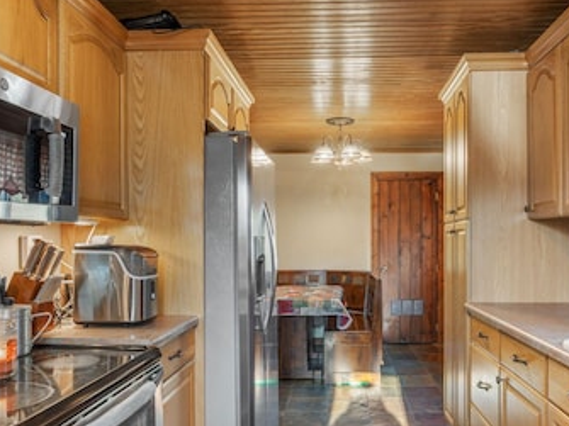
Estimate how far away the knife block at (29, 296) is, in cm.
179.0
